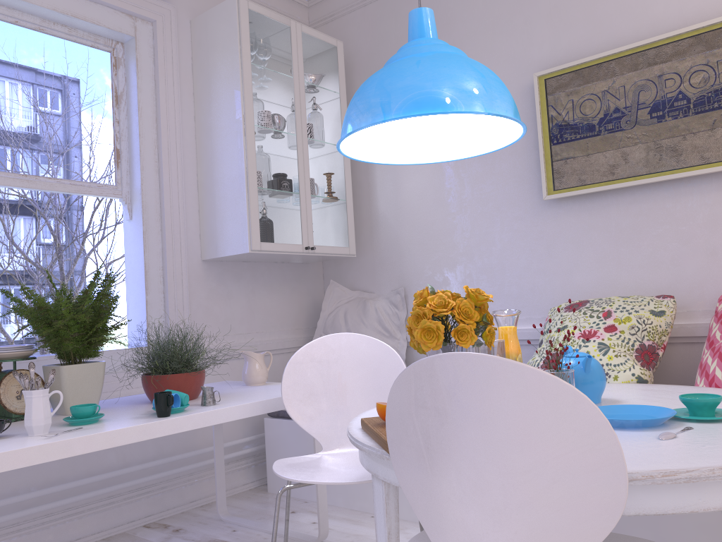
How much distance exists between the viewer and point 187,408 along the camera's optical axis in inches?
85.1

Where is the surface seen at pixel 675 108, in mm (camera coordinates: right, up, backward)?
(1343, 693, -2668)

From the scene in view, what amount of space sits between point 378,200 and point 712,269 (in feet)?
6.01

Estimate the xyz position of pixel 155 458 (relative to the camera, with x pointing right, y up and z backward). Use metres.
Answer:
(-0.99, -0.90, -3.02)

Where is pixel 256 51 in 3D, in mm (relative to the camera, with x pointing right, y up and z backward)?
(-539, 1132, -3222)

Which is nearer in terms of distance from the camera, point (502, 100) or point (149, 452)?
point (502, 100)

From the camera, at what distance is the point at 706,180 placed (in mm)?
2647

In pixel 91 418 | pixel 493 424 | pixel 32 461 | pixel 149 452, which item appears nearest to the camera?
pixel 493 424

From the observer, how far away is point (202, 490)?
10.4 ft

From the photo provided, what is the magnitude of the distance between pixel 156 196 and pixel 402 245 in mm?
1382

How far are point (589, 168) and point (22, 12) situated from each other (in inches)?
106

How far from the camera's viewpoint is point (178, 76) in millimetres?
3287

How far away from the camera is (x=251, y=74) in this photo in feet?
10.4

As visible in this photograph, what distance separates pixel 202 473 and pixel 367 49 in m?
2.62

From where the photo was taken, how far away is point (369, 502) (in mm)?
2838

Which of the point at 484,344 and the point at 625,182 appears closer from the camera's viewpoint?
the point at 484,344

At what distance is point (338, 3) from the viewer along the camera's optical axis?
13.0ft

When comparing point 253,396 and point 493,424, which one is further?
point 253,396

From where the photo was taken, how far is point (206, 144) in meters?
3.30

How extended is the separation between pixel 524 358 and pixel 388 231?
1.10 m

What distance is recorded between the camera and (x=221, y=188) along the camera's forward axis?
10.6ft

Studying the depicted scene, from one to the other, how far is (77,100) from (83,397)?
157 cm

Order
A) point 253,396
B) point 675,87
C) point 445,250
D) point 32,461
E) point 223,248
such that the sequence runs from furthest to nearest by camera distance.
point 445,250, point 223,248, point 675,87, point 253,396, point 32,461
